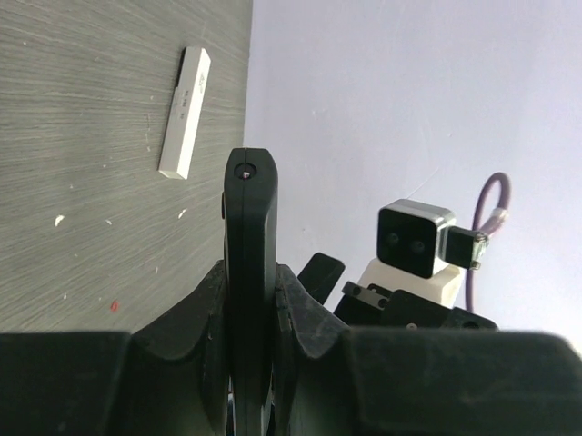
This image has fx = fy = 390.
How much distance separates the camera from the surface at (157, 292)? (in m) Roughly 0.458 m.
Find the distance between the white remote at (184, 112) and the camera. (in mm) About 431 mm from the camera.
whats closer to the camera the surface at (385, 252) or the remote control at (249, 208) The remote control at (249, 208) is closer.
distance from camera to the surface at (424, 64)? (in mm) It's about 719 mm away.
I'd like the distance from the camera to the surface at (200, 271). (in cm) I'd say 60.3 cm.
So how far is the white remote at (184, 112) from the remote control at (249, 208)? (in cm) Close to 37.7 cm.
